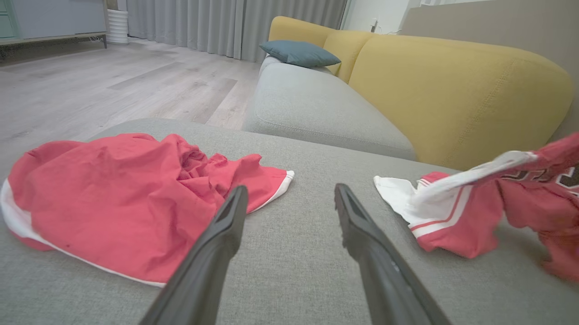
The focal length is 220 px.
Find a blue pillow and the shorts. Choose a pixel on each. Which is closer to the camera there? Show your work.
Blue pillow: at (298, 53), depth ≈ 155.3 cm
Shorts: at (113, 198), depth ≈ 20.7 cm
Depths: 20.7 < 155.3
Closer to the camera: shorts
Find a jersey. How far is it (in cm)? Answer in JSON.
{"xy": [520, 202], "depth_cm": 25.6}
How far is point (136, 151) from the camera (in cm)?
22.0
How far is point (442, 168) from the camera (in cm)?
51.2
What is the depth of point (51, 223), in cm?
17.6
